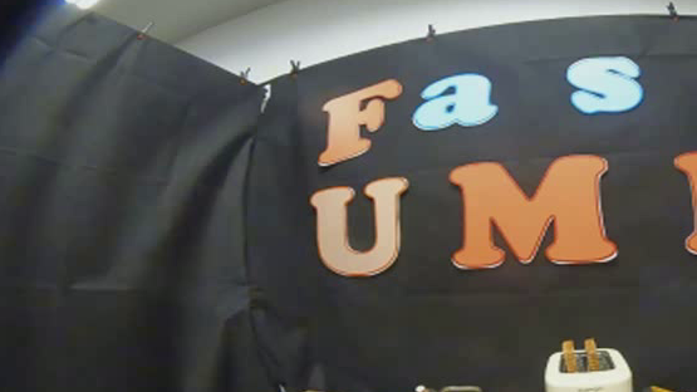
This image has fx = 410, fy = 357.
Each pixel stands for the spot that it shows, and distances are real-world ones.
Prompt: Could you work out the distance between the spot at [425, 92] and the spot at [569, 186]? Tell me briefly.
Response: Estimated: 0.55 metres.

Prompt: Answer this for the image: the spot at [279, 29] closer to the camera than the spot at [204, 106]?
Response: No

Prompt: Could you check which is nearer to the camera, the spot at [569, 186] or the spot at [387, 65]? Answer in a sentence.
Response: The spot at [569, 186] is closer.

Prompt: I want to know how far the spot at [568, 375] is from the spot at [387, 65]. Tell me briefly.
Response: Around 1.17 metres, point to point.

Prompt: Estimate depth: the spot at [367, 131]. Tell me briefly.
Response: Roughly 1.28 metres.

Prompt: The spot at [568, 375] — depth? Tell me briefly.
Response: Roughly 0.47 metres.

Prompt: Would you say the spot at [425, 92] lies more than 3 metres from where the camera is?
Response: No

